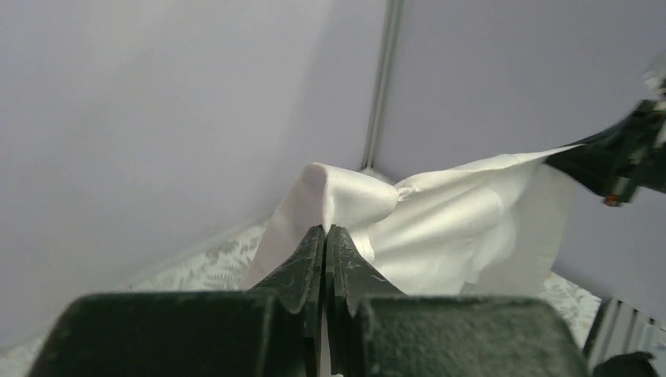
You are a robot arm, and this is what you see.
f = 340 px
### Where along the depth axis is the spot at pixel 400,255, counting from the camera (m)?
About 0.19 meters.

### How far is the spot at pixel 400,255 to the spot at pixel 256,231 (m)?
Close to 0.70 meters.

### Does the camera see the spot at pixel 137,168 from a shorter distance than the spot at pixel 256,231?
yes

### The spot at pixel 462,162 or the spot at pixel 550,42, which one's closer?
Looks like the spot at pixel 550,42.

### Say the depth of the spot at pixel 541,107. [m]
I'd say 0.73 meters.

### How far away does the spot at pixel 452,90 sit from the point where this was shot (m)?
Approximately 0.86 meters.

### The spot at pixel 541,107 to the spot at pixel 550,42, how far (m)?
0.13 meters

